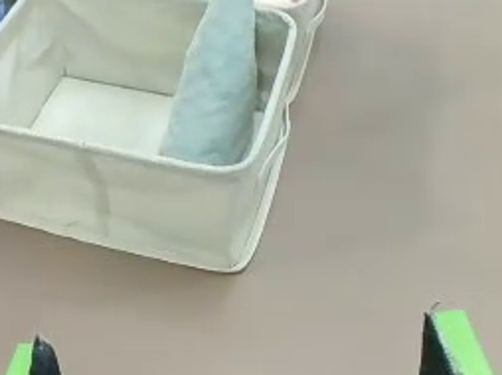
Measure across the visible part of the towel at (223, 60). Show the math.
Real size ~ 6.4 cm
Edges: (188, 51), (255, 68)
Size in pixels = sqrt((255 - 188)**2 + (68 - 51)**2) = 69 px
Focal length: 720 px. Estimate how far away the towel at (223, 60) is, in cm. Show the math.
Depth = focal length * real size / size in pixels = 720 * 6.4 / 69 = 66.8 cm
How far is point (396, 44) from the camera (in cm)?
85.5
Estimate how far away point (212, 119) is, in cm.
64.4
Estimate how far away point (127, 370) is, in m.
0.58
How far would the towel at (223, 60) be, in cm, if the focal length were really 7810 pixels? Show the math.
Depth = focal length * real size / size in pixels = 7810 * 6.4 / 69 = 724.4 cm
